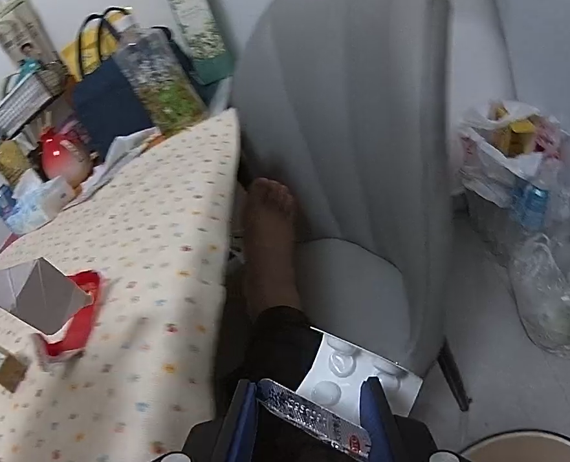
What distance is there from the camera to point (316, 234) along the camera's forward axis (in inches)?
29.70

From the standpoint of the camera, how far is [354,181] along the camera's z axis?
2.073ft

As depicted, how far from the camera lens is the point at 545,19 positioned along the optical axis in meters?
0.677

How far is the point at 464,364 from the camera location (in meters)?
0.870

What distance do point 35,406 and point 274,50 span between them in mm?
612

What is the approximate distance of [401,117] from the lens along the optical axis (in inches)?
14.46

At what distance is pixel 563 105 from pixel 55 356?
1.097 meters

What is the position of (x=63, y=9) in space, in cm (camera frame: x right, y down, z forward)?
(-59.9, -62.6, 83.7)

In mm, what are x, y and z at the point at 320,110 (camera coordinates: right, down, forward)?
(54, -194, 613)

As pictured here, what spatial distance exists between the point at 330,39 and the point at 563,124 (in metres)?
0.695

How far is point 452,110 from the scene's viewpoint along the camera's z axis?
1062mm

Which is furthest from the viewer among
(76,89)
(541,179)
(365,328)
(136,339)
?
(541,179)

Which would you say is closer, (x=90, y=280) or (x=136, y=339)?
(x=136, y=339)

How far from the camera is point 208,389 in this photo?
0.824ft

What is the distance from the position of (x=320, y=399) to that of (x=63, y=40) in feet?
3.778

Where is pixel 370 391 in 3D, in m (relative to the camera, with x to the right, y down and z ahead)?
(0.024, 0.045, 0.103)

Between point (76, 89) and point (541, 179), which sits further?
point (541, 179)

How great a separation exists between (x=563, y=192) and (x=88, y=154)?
44.03 inches

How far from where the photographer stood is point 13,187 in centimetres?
79.1

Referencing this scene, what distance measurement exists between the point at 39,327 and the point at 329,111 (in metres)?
0.520

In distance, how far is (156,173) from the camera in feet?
1.708

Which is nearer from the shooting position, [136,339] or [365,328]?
[136,339]

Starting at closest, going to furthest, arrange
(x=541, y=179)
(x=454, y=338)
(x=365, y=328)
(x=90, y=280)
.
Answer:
1. (x=90, y=280)
2. (x=365, y=328)
3. (x=541, y=179)
4. (x=454, y=338)
